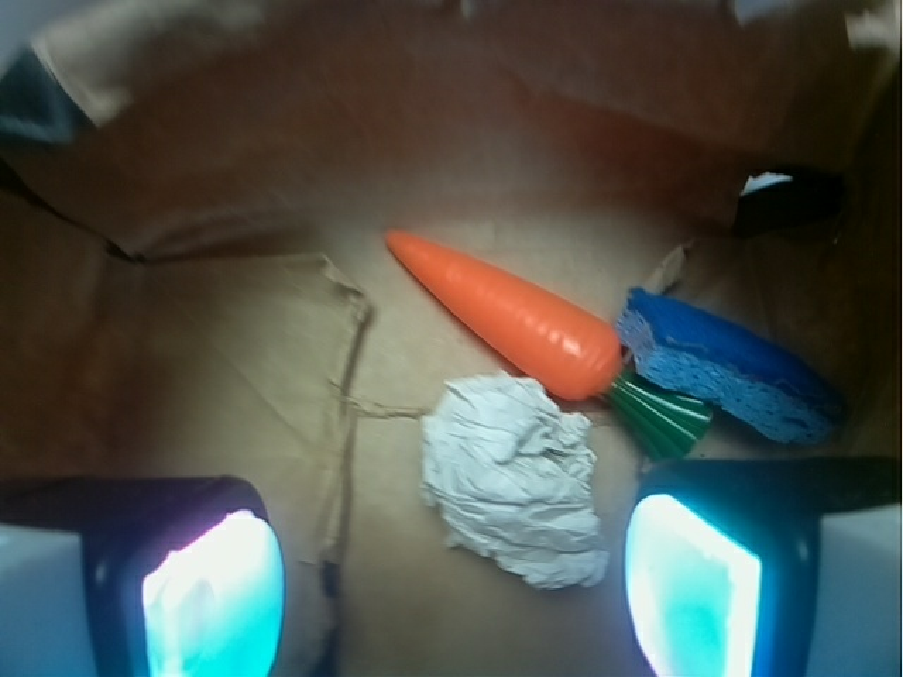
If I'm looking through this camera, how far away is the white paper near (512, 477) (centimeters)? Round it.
12 cm
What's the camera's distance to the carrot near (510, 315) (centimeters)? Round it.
15 cm
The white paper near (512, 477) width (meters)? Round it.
0.05 m
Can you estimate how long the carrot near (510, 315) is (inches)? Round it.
3 in
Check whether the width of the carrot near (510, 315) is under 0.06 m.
Yes
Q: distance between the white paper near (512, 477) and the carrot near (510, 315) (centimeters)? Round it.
6 cm
